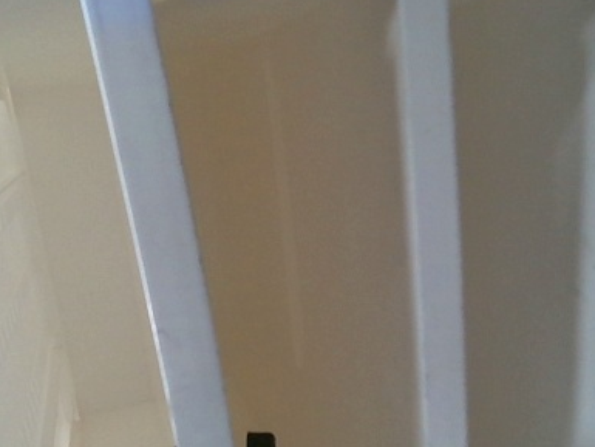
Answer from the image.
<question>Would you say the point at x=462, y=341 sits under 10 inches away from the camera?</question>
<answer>yes</answer>
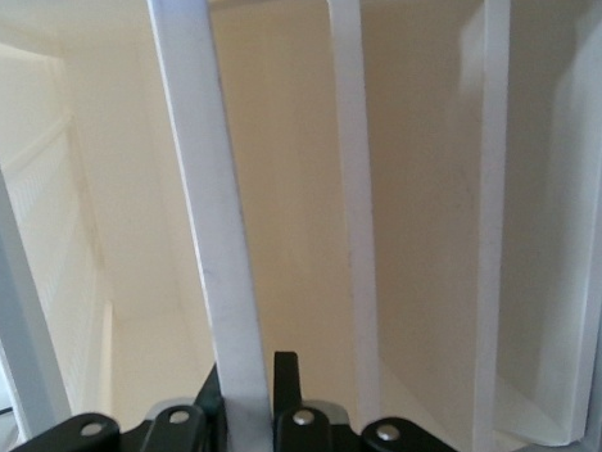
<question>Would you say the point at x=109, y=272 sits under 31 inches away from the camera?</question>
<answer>yes</answer>
